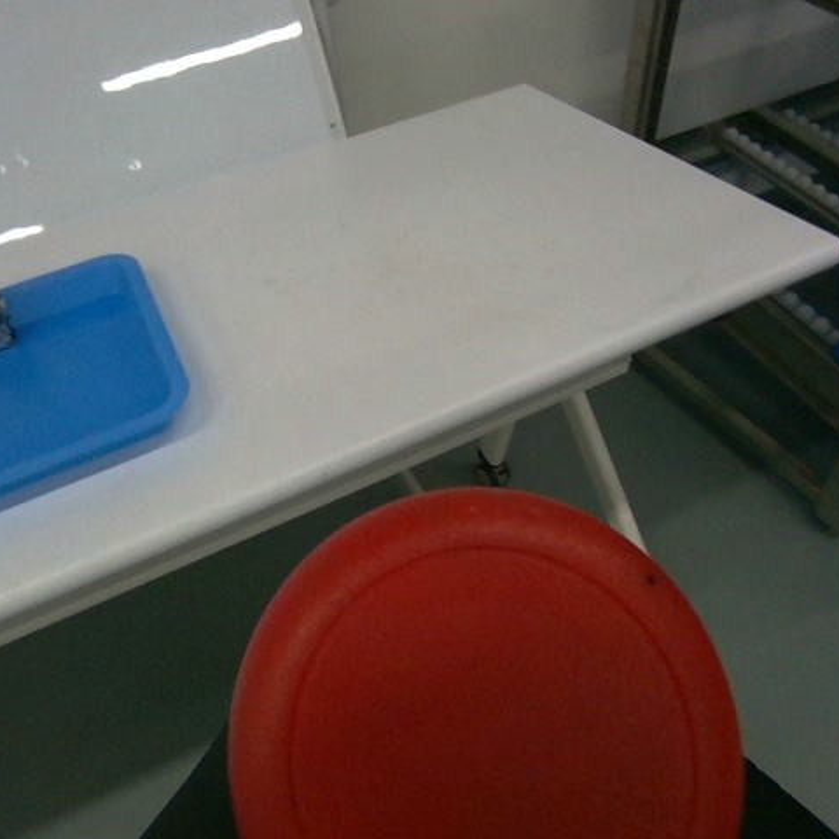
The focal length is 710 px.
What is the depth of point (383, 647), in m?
0.075
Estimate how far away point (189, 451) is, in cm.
50.8
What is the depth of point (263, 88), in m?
0.827
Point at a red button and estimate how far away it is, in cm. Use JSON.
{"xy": [485, 679], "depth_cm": 7.3}
